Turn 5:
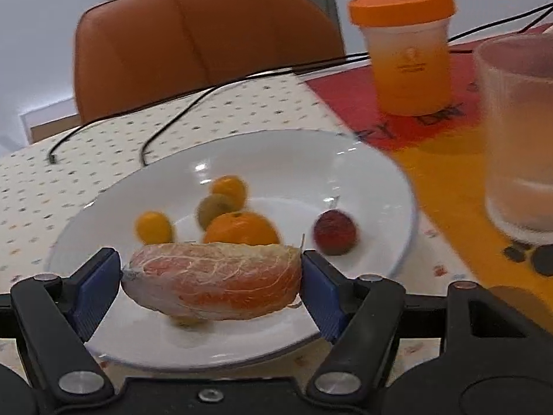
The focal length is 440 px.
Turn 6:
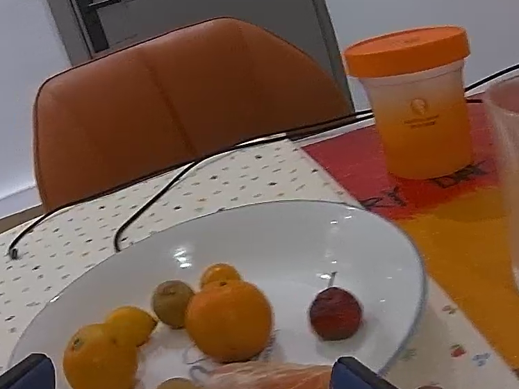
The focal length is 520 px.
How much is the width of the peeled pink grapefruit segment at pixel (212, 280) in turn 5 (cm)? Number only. 2.4
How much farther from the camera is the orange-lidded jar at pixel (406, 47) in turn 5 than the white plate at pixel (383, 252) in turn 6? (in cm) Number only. 10.0
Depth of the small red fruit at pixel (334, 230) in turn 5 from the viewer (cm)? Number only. 22.1
